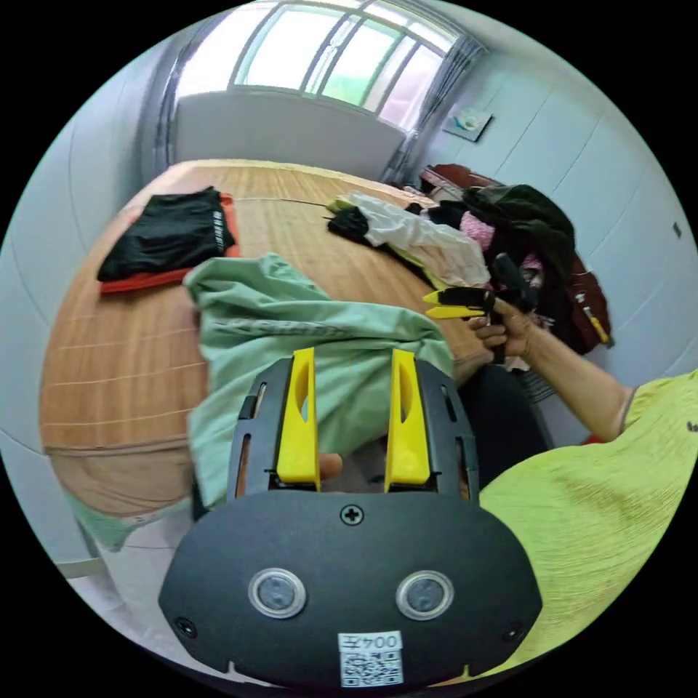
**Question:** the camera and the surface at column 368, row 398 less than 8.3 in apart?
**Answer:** nope

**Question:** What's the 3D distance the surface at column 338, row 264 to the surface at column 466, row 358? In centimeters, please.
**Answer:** 44.0 cm

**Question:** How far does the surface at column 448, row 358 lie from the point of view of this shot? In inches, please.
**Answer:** 15.6 in

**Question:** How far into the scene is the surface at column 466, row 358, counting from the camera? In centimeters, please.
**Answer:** 51.2 cm

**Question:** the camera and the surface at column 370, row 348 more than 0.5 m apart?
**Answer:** nope

